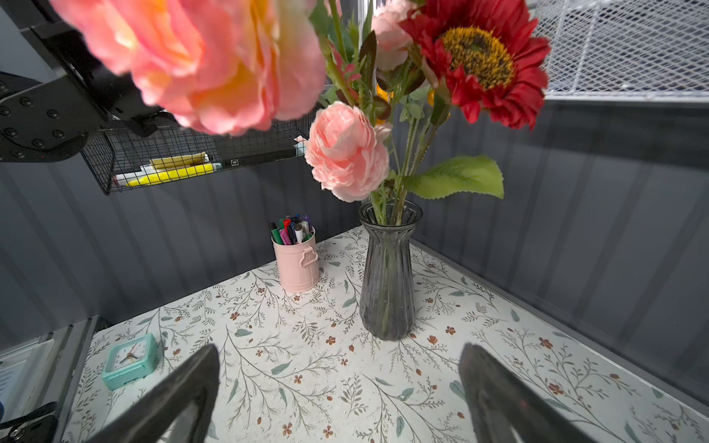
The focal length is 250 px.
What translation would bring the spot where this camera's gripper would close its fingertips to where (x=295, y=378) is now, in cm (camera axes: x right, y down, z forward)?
(-7.5, 18.3, 29.2)

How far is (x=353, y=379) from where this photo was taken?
1.249 ft

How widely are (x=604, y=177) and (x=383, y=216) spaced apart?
344mm

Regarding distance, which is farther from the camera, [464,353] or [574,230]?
[574,230]

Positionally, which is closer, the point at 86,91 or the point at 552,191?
the point at 86,91

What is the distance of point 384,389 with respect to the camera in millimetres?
366

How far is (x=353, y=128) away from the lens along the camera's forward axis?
0.627ft

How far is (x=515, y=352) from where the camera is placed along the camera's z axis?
1.326 feet

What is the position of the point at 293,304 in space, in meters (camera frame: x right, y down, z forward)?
(-0.105, 0.170, 0.520)

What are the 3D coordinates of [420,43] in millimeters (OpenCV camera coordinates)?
(53, -111, 170)

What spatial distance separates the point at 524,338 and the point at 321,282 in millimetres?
394

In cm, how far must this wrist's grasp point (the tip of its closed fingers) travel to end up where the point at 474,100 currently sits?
15.2

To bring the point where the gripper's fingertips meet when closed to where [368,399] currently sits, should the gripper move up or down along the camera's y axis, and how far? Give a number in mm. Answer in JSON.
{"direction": "down", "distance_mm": 193}

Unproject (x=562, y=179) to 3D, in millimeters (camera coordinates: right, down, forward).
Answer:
(369, -59, 418)

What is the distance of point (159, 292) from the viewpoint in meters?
0.580

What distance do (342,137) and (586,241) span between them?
47.2 centimetres

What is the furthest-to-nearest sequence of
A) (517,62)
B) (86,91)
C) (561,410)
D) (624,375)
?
(624,375), (561,410), (86,91), (517,62)

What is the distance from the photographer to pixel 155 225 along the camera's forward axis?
1.760ft

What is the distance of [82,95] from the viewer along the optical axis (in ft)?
0.638

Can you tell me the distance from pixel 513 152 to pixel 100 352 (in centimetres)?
83.2

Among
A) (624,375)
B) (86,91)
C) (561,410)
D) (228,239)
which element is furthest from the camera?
(228,239)

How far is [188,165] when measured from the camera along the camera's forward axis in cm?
40.3

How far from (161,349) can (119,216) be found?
26.1 centimetres

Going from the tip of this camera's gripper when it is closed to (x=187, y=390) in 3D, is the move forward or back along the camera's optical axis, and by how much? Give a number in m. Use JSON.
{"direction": "back", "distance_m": 0.019}

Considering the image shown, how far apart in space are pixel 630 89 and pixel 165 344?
0.733m

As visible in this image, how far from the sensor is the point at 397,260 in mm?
378
